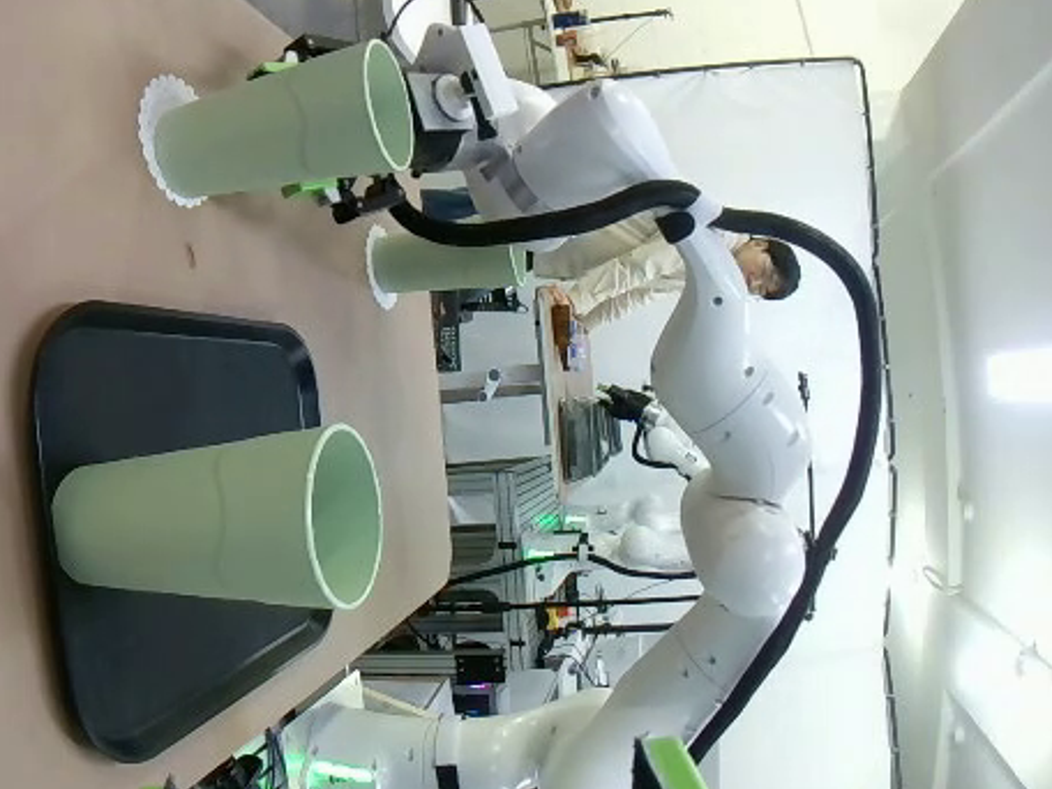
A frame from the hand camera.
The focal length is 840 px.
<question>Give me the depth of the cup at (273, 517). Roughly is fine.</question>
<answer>The cup at (273, 517) sits 35 cm from the camera.</answer>
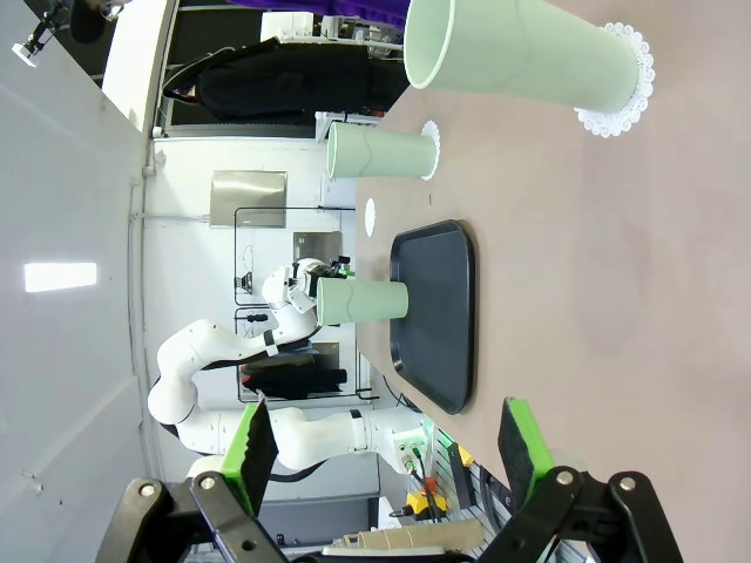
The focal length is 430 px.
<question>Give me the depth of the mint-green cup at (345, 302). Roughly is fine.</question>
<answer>The mint-green cup at (345, 302) sits 73 cm from the camera.</answer>
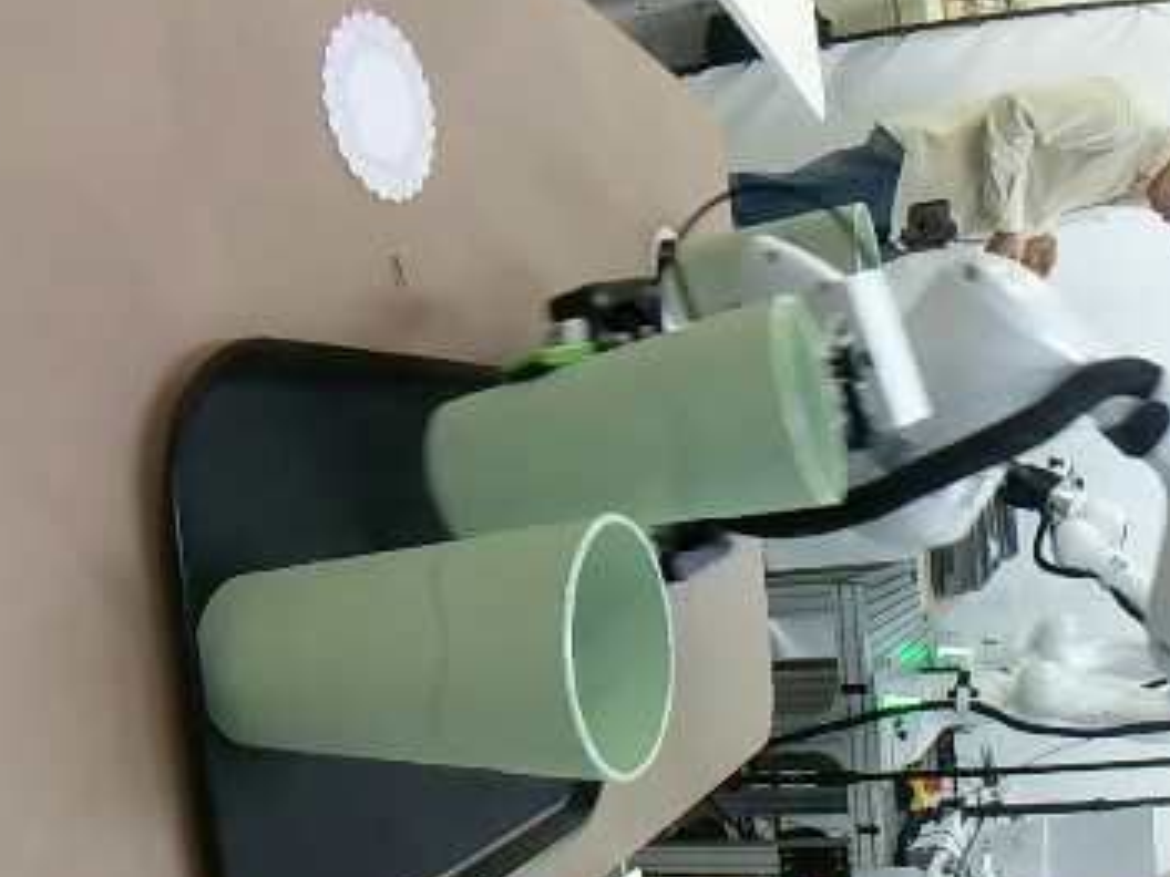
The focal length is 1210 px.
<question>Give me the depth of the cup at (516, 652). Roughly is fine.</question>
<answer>The cup at (516, 652) sits 35 cm from the camera.</answer>
